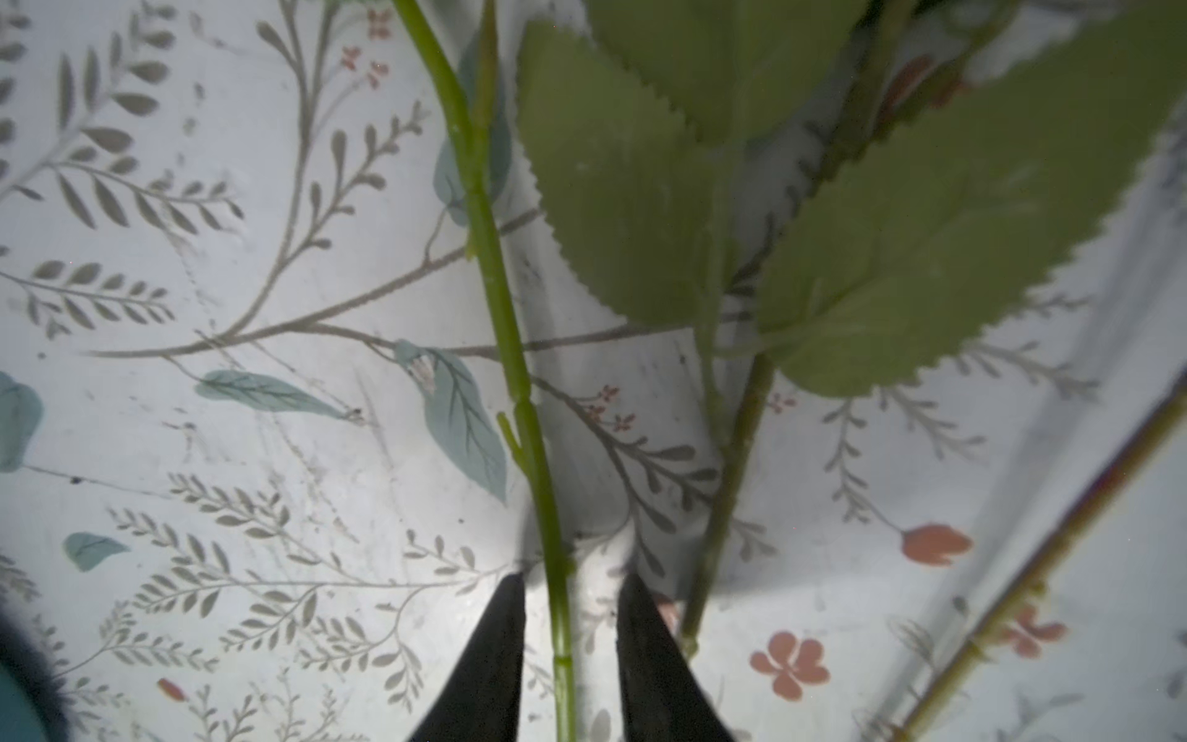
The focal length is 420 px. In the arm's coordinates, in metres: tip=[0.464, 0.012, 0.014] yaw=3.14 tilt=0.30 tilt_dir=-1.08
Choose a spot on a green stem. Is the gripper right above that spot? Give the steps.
Green stem: pixel (472, 168)
Where the gripper would land: (578, 596)
Error right in the image ≈ -0.020 m
Error up in the image ≈ 0.086 m
Image right, in the arm's axes = (cos(yaw), sin(yaw)) = (cos(3.14), sin(3.14)) = (-1.000, 0.002)
Image up, in the arm's axes = (-sin(yaw), cos(yaw)) = (-0.002, -1.000)
Move = error right * image right + error up * image up = -0.020 * (-1.000, 0.002) + 0.086 * (-0.002, -1.000) = (0.020, -0.086) m
New position = tip + move = (0.464, 0.012) + (0.020, -0.086) = (0.484, -0.074) m
Length of the move = sqrt(0.020^2 + (-0.086)^2) = 0.088 m
Lined up (within 0.02 m)? 0.088 >= 0.02, so no
